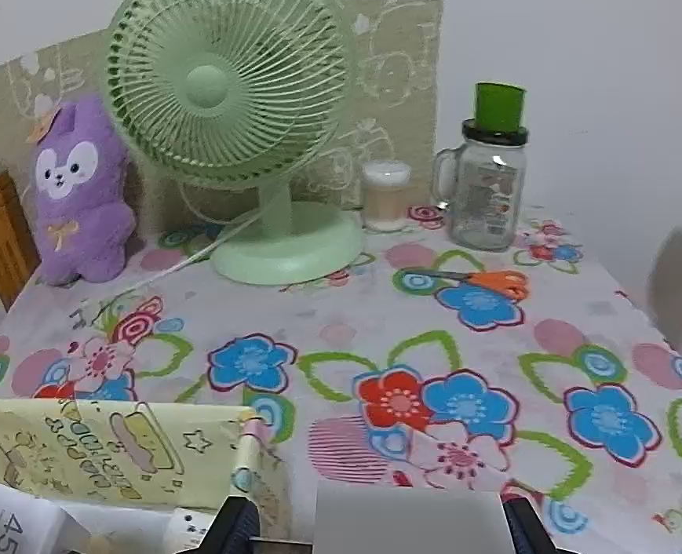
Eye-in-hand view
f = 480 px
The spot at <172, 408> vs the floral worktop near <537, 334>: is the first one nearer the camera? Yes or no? Yes
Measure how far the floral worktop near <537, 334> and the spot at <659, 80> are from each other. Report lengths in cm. 49.2 centimetres
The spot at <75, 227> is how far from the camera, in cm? 48.6 centimetres
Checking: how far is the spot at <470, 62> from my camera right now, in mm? 556 millimetres
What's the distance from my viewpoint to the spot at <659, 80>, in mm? 565 millimetres
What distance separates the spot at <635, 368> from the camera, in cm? 35.7 centimetres
